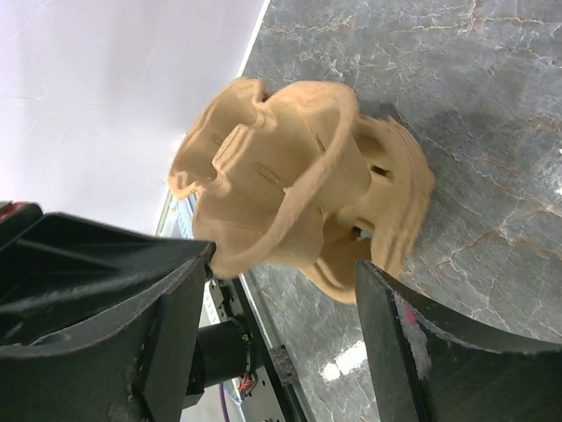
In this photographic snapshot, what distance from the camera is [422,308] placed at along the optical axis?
0.091 metres

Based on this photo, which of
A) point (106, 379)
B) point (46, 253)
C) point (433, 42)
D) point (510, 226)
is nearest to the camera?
point (106, 379)

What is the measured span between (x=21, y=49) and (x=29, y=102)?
0.066 m

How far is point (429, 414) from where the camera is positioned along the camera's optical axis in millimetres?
75

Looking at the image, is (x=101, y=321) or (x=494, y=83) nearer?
(x=101, y=321)

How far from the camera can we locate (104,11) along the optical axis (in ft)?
1.249

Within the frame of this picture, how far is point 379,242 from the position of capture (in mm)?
193

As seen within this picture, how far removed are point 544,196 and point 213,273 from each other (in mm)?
162

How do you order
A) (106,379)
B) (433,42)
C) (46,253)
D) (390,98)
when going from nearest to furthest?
(106,379) < (46,253) < (433,42) < (390,98)

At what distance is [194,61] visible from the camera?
46.6 cm

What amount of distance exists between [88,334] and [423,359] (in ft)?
0.234

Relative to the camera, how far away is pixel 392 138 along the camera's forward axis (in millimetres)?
184

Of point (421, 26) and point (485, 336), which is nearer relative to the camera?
point (485, 336)

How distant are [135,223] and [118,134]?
21.1 centimetres

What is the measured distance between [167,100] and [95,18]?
132mm

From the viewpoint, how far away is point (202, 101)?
0.519 m

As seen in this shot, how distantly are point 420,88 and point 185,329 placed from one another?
19.5cm

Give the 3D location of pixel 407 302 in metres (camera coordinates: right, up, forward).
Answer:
(0.033, -0.024, 0.096)

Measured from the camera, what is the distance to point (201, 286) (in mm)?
144

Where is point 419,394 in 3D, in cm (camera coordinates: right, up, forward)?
(3.1, -4.1, 8.0)

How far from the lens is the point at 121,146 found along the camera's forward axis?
526 millimetres

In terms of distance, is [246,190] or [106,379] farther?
[246,190]

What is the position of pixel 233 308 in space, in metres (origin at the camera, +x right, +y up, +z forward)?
(-0.057, -0.116, 0.432)
